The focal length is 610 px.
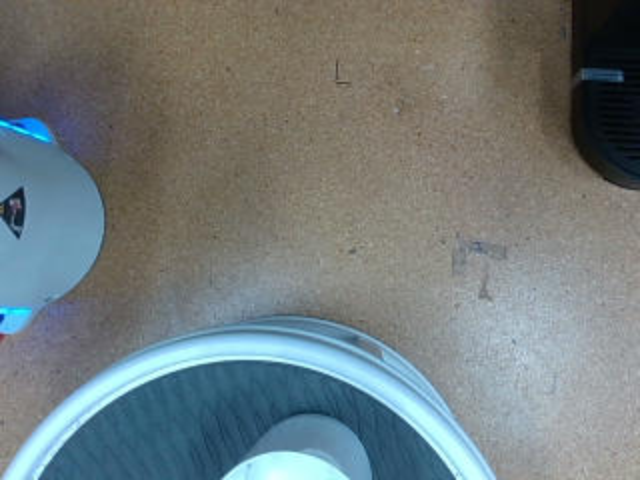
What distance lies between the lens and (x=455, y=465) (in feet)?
1.051

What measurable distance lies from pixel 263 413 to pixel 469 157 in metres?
0.286

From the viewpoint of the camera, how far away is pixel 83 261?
51.3cm

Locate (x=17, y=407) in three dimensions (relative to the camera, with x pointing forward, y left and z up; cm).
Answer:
(51.9, 26.3, -14.1)

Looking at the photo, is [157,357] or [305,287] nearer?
[157,357]

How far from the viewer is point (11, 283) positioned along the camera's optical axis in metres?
0.449

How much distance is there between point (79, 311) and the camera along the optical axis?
1.717 feet

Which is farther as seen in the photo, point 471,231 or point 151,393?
point 471,231

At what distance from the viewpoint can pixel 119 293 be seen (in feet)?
1.715

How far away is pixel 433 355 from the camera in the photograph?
50.1 centimetres

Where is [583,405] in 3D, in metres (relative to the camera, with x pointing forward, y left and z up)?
(0.489, -0.200, -0.131)

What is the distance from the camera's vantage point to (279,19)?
535 millimetres

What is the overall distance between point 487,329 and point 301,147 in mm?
217

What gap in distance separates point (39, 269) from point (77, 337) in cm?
8.1

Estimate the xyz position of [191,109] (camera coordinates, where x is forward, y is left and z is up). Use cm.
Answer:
(53.3, 12.1, 11.3)

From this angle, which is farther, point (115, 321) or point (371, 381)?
point (115, 321)

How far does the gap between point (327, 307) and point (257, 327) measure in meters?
0.173

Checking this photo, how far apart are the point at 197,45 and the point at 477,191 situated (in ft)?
0.895

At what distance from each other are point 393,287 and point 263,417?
203 millimetres

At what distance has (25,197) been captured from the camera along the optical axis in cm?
43.3

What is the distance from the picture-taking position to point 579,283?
49.8cm
